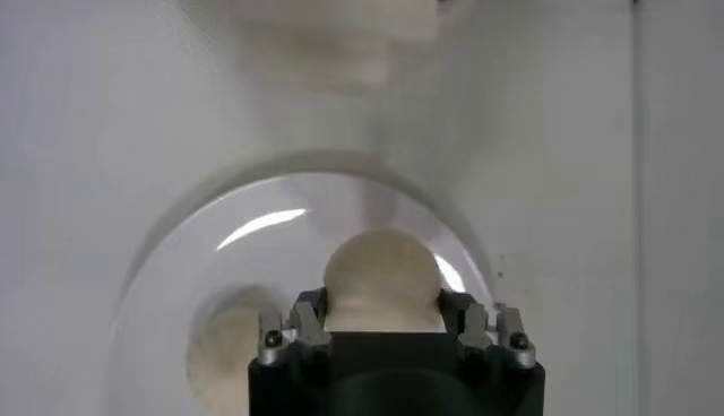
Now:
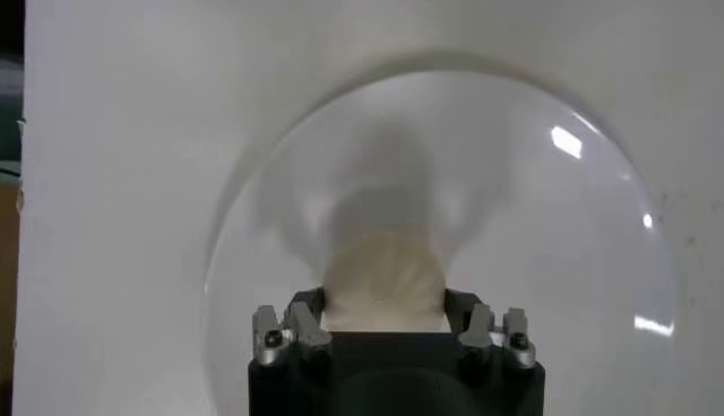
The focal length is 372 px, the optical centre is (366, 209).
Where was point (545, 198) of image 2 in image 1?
hidden
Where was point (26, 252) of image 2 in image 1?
out of view
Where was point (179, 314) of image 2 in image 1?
[90, 369]
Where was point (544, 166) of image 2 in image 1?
hidden
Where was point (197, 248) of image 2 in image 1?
[106, 315]
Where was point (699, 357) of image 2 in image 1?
hidden
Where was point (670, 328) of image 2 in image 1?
hidden
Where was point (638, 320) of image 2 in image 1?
hidden
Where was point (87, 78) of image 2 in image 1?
[19, 187]
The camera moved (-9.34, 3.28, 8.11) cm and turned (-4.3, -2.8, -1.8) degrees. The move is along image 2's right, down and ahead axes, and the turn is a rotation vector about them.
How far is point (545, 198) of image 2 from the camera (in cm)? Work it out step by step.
In image 1: hidden, so can't triangulate
Estimated depth ≈ 25.8 cm
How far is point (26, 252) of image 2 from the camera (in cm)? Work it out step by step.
In image 1: out of view, so can't triangulate
Estimated depth ≈ 22.9 cm
